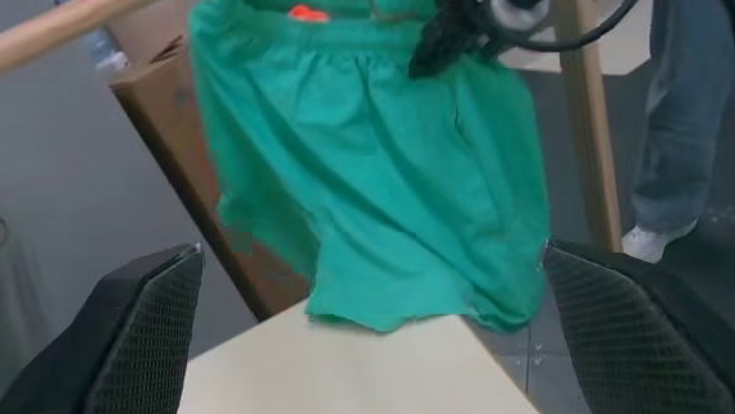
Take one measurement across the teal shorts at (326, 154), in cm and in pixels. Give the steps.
Real span ≈ 33.0 cm
Endpoints: (210, 156), (542, 152)
Span in the image = √((542 − 210)² + (156 − 152)²) = 332 px
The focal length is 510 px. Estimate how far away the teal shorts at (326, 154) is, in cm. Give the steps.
Distance from the camera = focal length × real span ÷ span in the image = 510 × 33.0 ÷ 332 = 50.7 cm
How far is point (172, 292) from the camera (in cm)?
8.7
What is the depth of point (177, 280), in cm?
8.9
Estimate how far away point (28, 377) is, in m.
0.063
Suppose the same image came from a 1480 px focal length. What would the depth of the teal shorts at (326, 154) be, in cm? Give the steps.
Distance from the camera = focal length × real span ÷ span in the image = 1480 × 33.0 ÷ 332 = 147.1 cm
